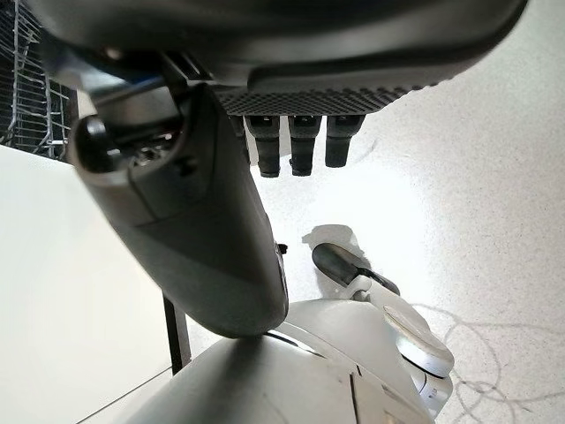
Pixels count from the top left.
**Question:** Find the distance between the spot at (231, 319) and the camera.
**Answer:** 7.5 centimeters

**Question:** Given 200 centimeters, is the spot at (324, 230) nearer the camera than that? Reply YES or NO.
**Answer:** YES

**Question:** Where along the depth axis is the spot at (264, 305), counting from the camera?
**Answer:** 7.5 centimeters

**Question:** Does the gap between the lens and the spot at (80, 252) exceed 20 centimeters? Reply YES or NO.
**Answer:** YES

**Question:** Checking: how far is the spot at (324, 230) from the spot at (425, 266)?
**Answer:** 22.9 centimeters

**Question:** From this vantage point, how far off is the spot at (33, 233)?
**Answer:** 45.0 centimeters

